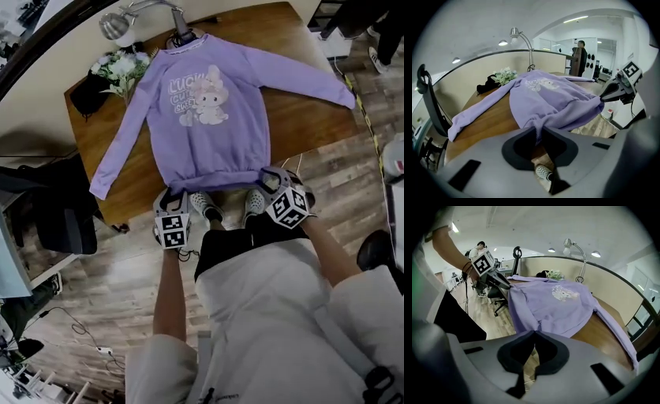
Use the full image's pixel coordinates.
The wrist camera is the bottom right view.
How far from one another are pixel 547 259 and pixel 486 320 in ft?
4.488

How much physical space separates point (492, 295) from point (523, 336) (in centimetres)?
95.3

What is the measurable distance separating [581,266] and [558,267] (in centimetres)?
24.7

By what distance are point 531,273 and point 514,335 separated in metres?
1.016

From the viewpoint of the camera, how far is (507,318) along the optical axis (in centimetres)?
98.0

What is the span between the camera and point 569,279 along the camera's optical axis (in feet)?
1.764

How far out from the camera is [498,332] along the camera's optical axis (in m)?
0.751

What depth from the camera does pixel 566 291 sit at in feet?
1.032

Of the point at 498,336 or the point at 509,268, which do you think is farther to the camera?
the point at 509,268

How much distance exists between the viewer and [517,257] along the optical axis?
0.658m

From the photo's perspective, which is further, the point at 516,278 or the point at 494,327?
the point at 494,327

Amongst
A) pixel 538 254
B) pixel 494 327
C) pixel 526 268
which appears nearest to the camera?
pixel 494 327

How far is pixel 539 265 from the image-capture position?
2.504 feet

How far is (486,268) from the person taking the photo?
0.496ft

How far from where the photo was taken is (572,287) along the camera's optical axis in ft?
1.172

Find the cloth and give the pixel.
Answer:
(555, 302)

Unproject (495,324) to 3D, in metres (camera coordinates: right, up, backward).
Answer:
(-0.674, -0.371, -0.842)

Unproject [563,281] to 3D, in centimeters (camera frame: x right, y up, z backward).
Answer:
(24.7, 19.1, -46.2)
